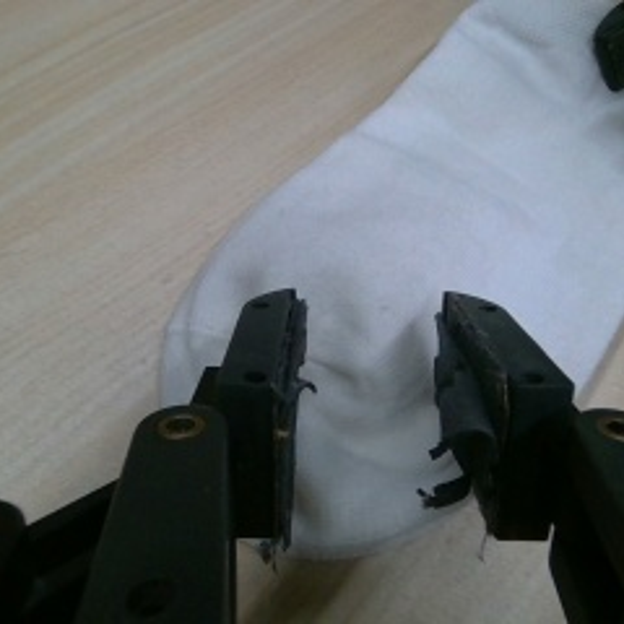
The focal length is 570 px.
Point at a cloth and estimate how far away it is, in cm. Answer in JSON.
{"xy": [492, 193], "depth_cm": 14.4}
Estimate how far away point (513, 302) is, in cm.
12.5
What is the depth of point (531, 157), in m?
0.155
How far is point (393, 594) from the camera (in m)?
0.102
